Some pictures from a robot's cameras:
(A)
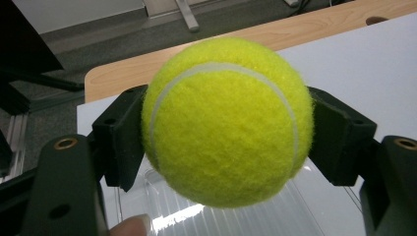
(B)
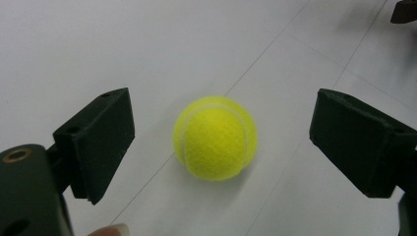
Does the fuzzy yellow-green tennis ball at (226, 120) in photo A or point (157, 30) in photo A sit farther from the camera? Point (157, 30) in photo A
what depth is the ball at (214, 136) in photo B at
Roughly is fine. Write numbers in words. One hundred forty-three millimetres
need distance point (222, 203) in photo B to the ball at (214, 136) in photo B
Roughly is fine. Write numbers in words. Seventy-four millimetres
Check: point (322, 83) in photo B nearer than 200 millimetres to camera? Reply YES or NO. NO
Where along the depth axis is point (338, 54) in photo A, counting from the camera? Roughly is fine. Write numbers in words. Three hundred thirty-four millimetres
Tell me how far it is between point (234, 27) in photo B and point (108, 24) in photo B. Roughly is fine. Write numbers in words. One hundred fifty-six millimetres
